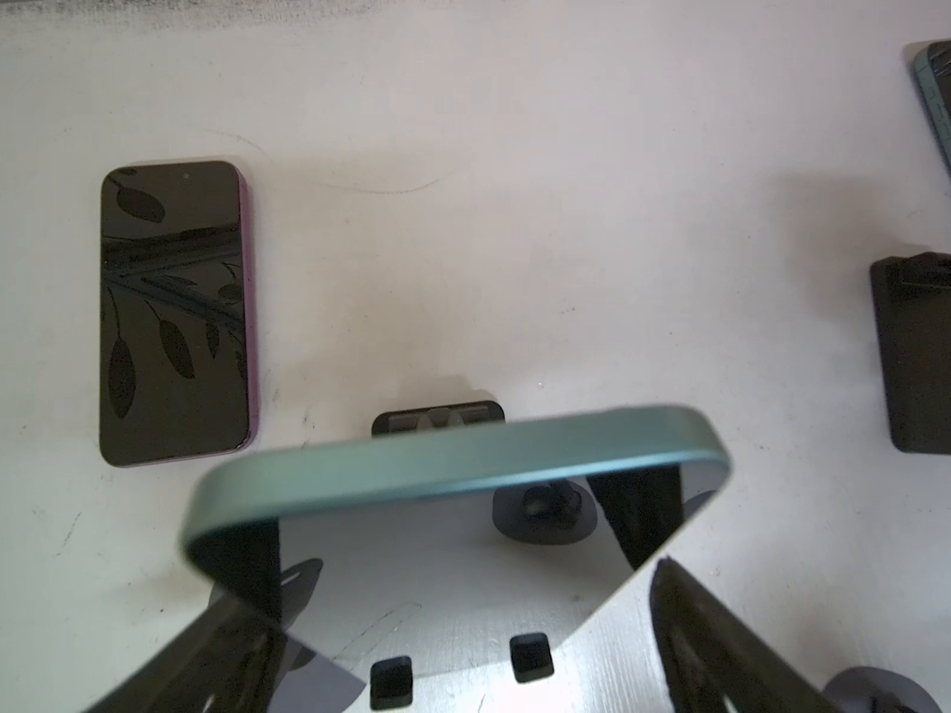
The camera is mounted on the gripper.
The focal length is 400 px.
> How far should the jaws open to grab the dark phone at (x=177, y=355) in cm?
7.3
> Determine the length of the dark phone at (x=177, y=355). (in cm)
14.7
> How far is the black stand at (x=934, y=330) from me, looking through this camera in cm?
24.6
